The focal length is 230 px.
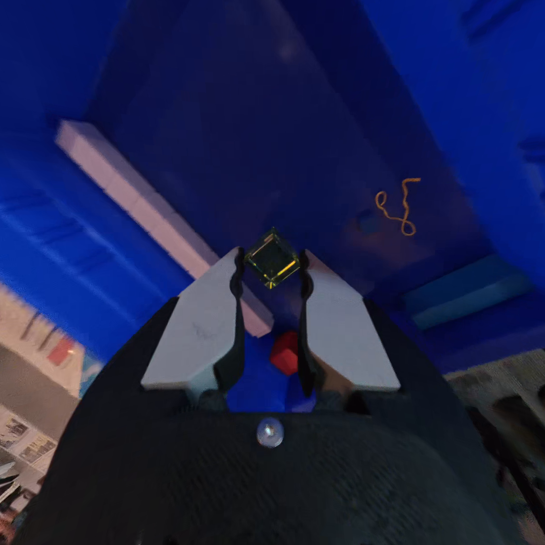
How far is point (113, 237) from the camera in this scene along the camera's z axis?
160 millimetres

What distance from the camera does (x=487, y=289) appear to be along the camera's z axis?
0.436 ft

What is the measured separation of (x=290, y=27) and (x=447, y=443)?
183 mm

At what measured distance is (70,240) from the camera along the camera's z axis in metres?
0.140

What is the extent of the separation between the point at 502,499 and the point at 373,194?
0.464 feet

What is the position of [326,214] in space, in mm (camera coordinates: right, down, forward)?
(37, -40, 160)

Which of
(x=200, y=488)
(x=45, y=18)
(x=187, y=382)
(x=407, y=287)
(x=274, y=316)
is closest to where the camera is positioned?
(x=200, y=488)

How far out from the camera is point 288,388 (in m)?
0.202

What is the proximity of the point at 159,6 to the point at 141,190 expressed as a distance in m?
0.102

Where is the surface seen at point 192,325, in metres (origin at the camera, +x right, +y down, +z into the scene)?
(-0.028, 0.019, 0.080)

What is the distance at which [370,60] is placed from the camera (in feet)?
0.390

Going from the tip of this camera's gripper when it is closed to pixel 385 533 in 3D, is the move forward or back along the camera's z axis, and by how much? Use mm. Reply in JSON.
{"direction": "back", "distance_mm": 115}

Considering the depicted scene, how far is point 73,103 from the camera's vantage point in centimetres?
15.0

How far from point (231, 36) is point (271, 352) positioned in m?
0.223

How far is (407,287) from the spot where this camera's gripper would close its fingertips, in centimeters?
10.6

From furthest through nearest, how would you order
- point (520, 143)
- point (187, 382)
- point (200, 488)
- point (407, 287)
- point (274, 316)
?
point (274, 316) > point (407, 287) > point (520, 143) > point (187, 382) > point (200, 488)

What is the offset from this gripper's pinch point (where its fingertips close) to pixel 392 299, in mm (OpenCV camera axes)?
(94, 35, 26)

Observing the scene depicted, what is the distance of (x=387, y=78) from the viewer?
0.121 meters

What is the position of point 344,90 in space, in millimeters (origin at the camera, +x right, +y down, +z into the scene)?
(40, -101, 127)

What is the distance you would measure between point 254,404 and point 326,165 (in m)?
0.177

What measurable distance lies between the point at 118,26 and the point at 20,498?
192.4 cm

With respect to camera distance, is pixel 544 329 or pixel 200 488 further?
pixel 544 329

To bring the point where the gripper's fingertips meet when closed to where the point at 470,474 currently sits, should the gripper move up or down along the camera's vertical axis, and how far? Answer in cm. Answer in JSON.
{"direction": "down", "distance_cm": 5.6}

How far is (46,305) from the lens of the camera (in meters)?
0.118

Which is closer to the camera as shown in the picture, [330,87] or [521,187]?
[521,187]

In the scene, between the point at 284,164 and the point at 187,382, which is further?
the point at 284,164

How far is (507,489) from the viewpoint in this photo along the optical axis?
1396 mm
